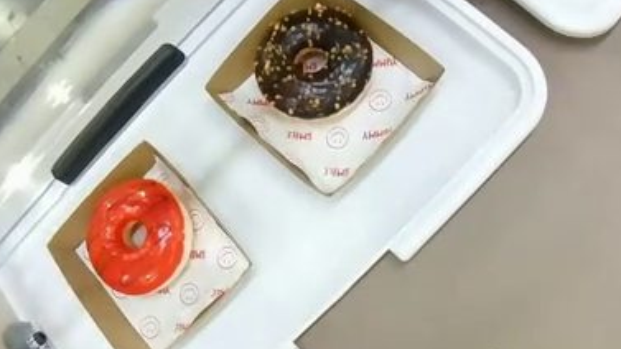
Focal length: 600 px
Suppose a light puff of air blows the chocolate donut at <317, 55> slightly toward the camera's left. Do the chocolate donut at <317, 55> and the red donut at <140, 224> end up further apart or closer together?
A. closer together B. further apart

A

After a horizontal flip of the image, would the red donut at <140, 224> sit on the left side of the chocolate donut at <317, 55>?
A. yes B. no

B

